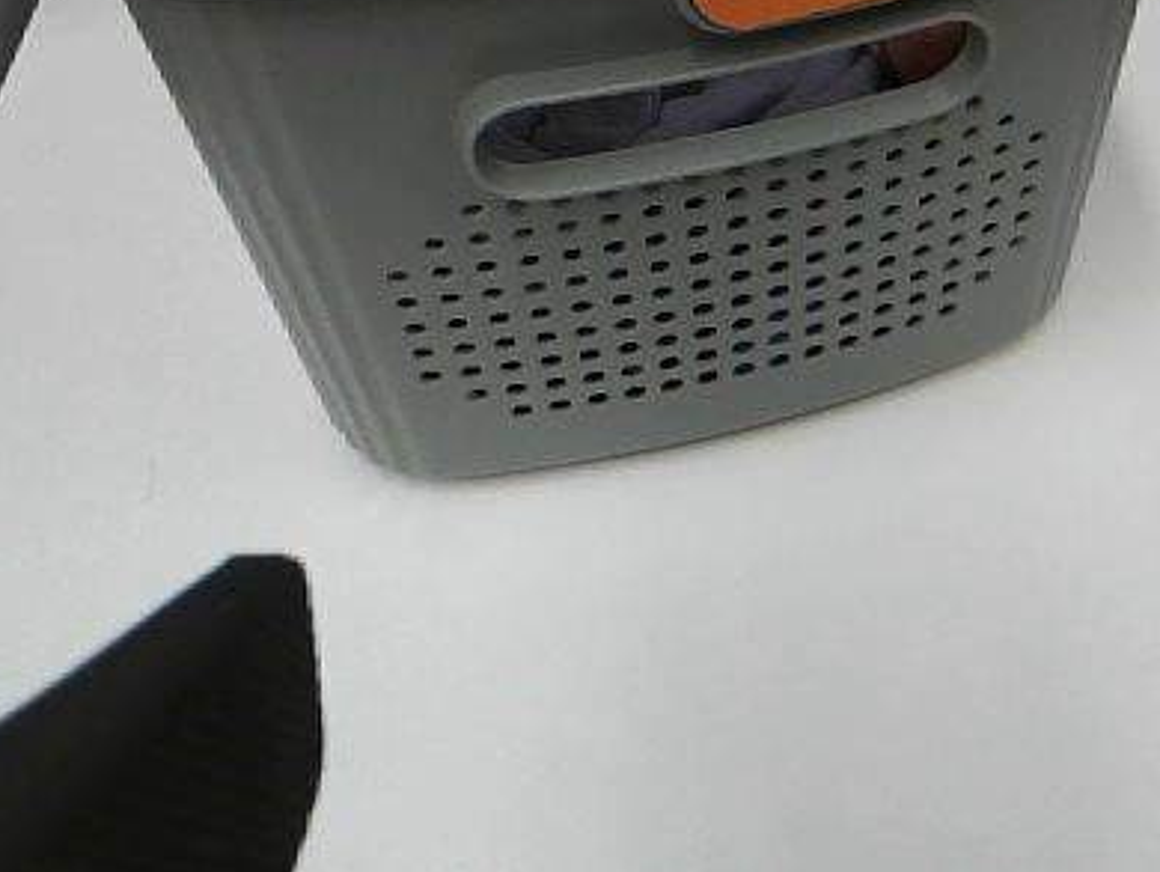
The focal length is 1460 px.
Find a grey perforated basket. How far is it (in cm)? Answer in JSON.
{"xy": [495, 316], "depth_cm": 36.4}
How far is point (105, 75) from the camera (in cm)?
55.4
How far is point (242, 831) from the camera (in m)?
0.10
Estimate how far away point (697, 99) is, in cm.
44.0
